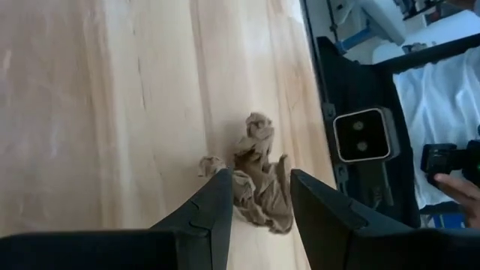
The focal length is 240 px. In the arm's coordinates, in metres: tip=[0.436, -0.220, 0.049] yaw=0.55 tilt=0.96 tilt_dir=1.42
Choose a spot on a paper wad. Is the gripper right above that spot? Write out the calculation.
Paper wad: at (257, 196)
Where the gripper would land: (212, 188)
Error right in the picture: about 0.016 m
Error up in the picture: about -0.005 m
Picture right, in the arm's axes = (cos(yaw), sin(yaw)) = (cos(0.55), sin(0.55)) = (0.853, 0.523)
Picture up, in the arm's axes = (-sin(yaw), cos(yaw)) = (-0.523, 0.853)
Move = error right * picture right + error up * picture up = 0.016 * (0.853, 0.523) + (-0.005) * (-0.523, 0.853) = (0.016, 0.004) m
Goal = tip + move = (0.436, -0.220) + (0.016, 0.004) = (0.452, -0.216) m
Length of the move = sqrt(0.016^2 + 0.004^2) = 0.016 m
Lined up (within 0.02 m)? 0.016 < 0.02, so yes
